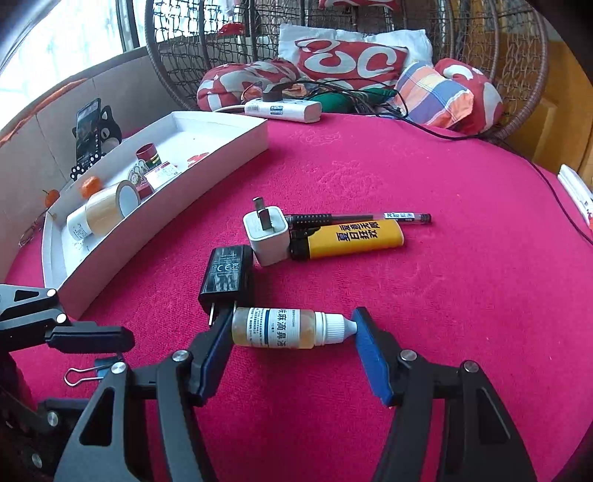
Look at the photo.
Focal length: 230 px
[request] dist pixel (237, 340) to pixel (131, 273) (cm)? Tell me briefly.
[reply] Estimated: 13.3 cm.
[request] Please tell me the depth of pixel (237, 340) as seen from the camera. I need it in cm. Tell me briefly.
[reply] 10.2 cm or so.
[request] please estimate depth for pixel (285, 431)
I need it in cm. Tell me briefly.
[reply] It's 9.0 cm away.
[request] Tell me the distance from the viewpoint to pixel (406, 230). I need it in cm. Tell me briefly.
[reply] It's about 16.3 cm away.
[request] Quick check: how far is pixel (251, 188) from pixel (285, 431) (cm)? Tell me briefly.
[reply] roughly 20.2 cm
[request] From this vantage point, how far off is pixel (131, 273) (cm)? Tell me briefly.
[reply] Depth: 16.4 cm.
